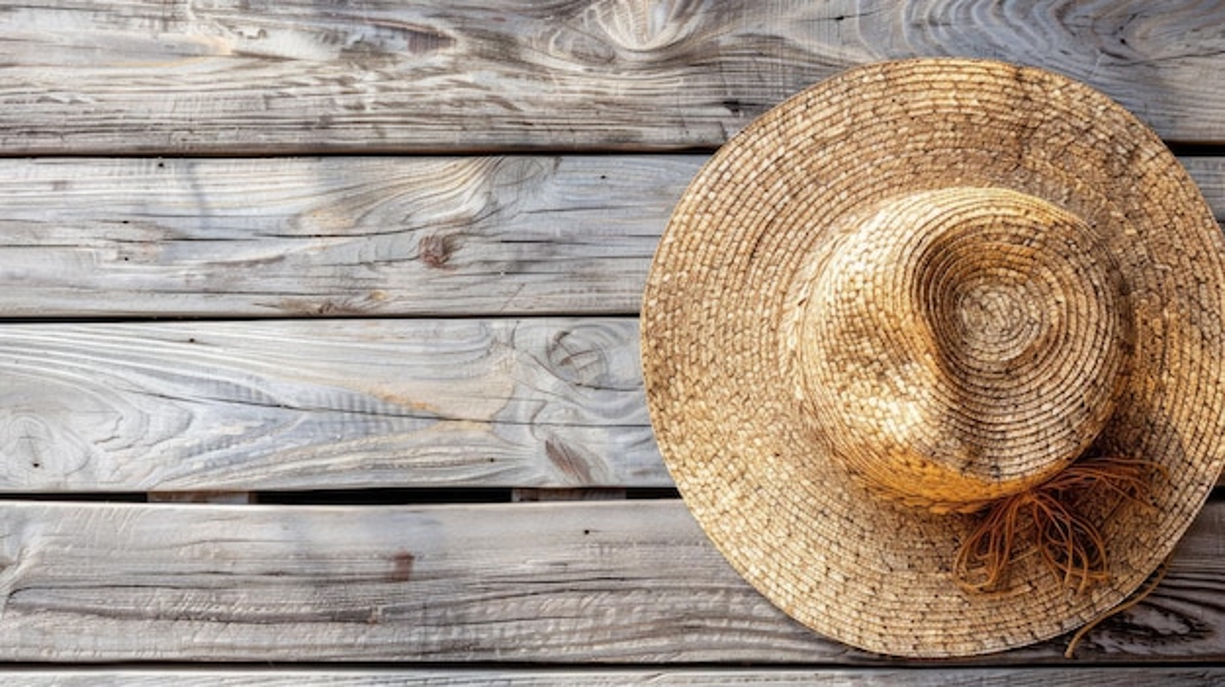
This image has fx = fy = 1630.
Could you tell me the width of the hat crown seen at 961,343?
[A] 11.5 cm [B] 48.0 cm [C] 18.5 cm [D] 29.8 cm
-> [C]
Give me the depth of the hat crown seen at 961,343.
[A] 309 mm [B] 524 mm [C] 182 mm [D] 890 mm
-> [D]
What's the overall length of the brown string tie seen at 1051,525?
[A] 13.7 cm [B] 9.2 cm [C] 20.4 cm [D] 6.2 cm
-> [A]
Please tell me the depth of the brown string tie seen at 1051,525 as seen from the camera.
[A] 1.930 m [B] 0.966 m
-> [B]
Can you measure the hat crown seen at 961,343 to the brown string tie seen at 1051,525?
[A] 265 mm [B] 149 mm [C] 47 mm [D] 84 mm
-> [B]
